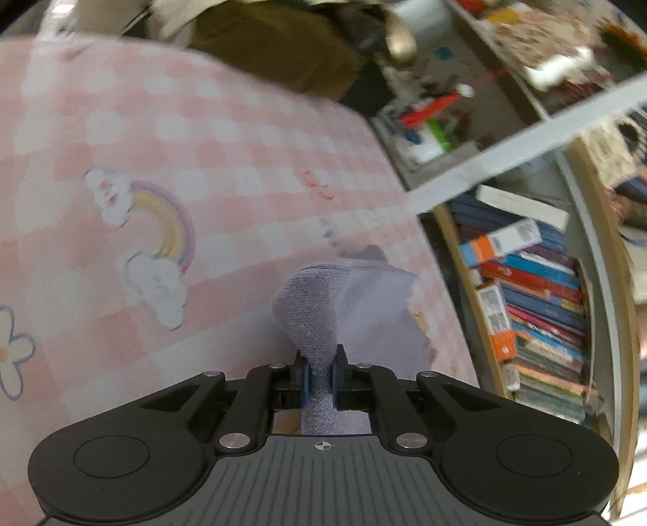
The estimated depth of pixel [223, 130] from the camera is 209 mm.
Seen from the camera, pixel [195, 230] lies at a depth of 166 mm.
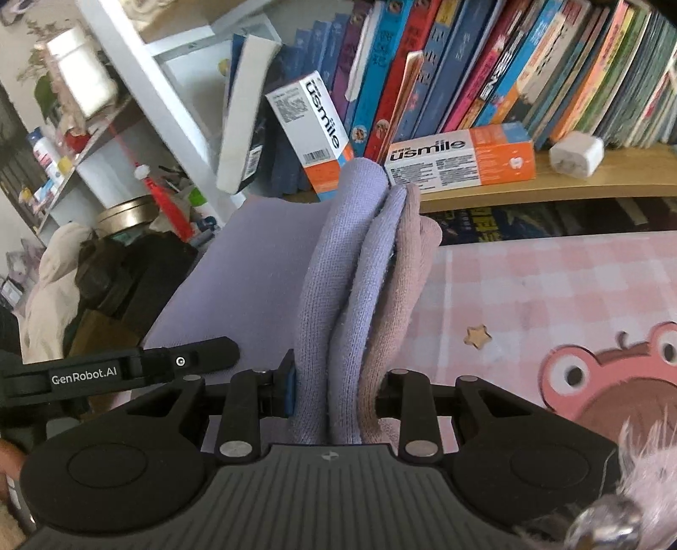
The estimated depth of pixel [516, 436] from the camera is 54 mm.
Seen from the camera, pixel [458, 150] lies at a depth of 245 mm.
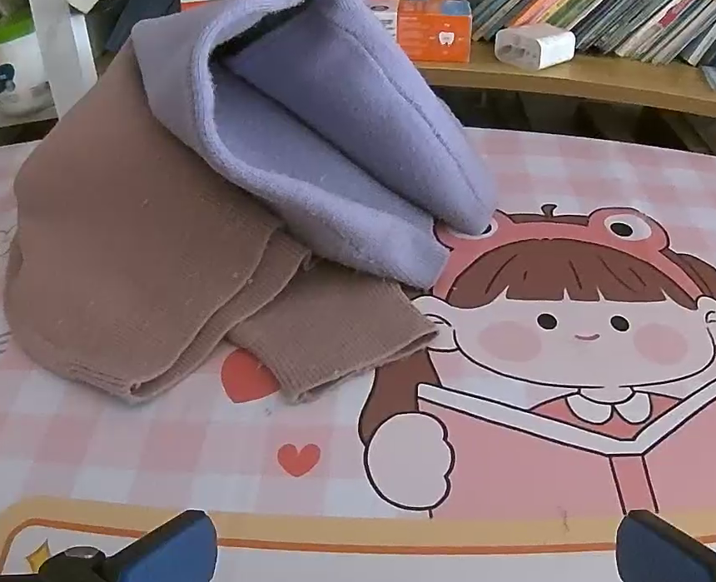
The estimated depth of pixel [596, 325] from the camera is 280 mm.
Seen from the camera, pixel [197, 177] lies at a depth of 294 mm.
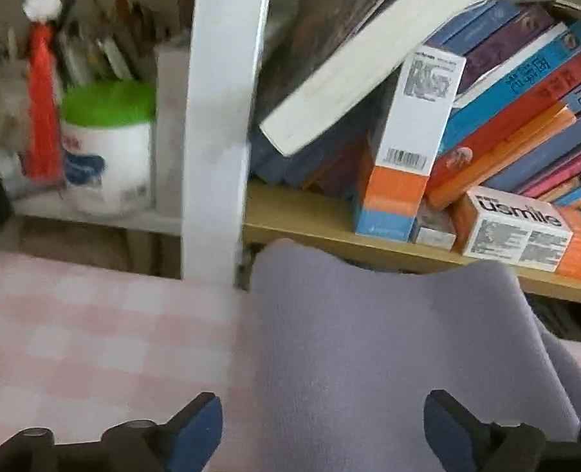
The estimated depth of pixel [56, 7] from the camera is 268 mm.
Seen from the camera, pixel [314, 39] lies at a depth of 312 mm.
